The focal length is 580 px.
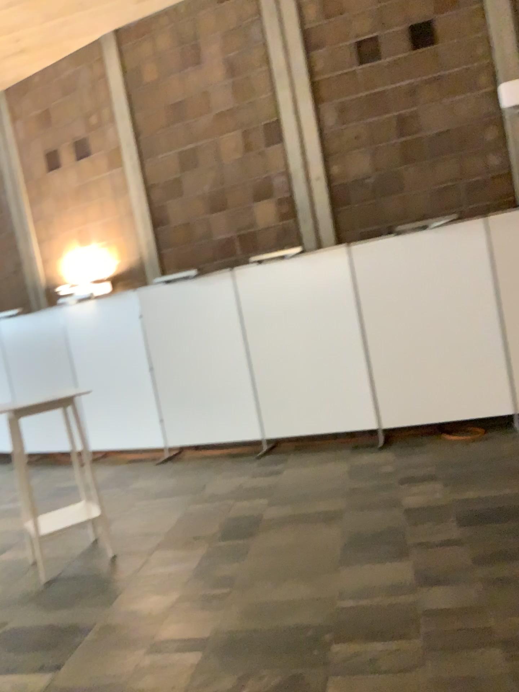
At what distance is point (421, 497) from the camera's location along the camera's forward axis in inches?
160

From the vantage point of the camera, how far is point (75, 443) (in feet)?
13.2

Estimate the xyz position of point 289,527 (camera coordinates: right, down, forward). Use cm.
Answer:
(21, 129, 397)

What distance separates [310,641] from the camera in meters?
2.66

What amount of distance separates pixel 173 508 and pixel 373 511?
1.68 metres

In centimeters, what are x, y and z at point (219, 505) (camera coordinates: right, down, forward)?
(-31, 133, 464)

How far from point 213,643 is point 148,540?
1477 mm

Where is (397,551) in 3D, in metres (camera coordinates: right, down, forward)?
(0.80, 1.22, 3.32)

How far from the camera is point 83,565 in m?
3.97

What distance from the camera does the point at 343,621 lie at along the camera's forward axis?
2752mm

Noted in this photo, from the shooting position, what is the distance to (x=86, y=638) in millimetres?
3018

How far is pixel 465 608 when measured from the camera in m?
2.68

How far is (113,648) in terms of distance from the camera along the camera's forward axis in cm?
288

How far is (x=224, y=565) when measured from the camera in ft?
11.7
